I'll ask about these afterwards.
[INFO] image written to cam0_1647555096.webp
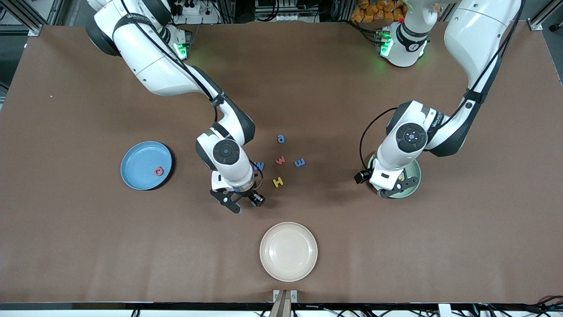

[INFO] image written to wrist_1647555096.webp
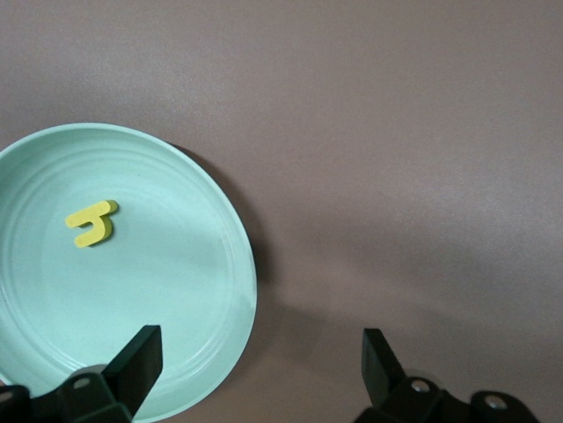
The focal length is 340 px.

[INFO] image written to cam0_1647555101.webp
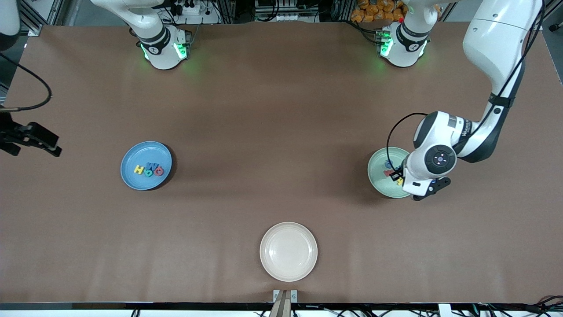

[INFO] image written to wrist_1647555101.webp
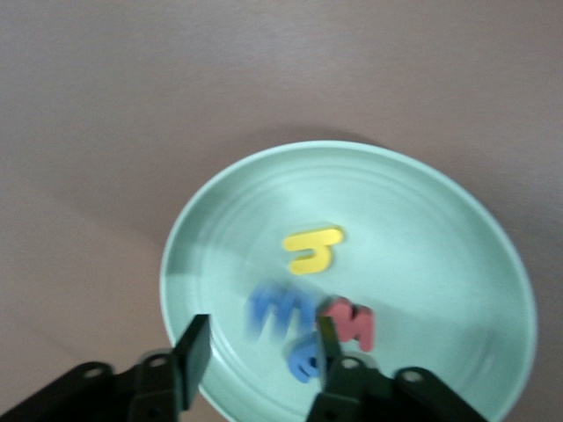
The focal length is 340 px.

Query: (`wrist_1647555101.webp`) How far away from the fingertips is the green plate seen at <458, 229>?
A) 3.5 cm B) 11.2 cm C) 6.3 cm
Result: B
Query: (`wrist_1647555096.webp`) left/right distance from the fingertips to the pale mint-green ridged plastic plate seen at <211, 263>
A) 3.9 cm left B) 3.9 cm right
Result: A
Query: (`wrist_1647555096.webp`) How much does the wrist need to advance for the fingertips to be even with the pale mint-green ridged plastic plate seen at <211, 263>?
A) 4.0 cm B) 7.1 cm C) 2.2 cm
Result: B
